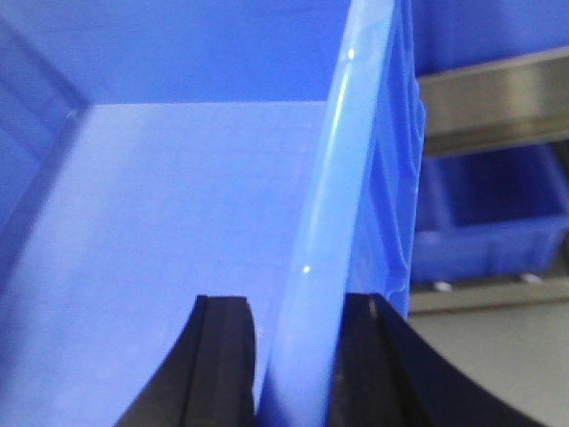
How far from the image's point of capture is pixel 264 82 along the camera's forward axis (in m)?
0.358

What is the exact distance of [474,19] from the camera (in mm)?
383

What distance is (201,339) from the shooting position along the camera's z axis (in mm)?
92

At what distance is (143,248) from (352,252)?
0.838 feet

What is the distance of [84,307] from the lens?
12.71 inches

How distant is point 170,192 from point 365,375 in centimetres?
28.4

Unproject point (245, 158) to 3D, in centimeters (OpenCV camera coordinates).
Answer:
(-2.8, -4.0, 34.1)

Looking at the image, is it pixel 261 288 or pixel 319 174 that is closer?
pixel 319 174

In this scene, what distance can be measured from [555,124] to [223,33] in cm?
36.0

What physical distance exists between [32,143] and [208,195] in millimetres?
159

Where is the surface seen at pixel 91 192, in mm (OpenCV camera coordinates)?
(-150, -16, 366)

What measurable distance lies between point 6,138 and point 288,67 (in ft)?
0.748

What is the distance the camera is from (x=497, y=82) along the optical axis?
435 mm

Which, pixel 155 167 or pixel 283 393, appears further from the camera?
pixel 155 167

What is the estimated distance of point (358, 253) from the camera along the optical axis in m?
0.129

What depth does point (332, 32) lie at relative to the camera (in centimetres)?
30.3

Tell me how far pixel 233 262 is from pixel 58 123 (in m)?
0.199

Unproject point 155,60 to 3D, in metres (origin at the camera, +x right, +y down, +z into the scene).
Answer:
(-0.100, -0.118, 0.360)

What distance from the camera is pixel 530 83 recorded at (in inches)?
17.10

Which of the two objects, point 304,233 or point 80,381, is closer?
point 304,233

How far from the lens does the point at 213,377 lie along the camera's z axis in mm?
82
